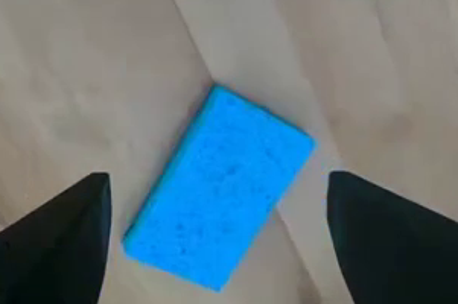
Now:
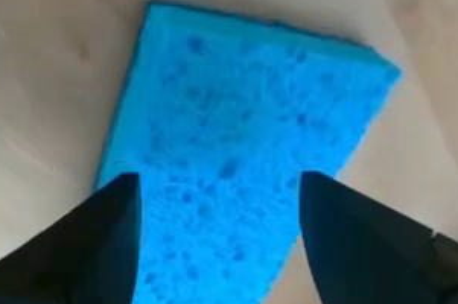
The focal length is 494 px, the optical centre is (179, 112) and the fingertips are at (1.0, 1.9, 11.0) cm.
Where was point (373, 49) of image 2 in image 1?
[310, 136]
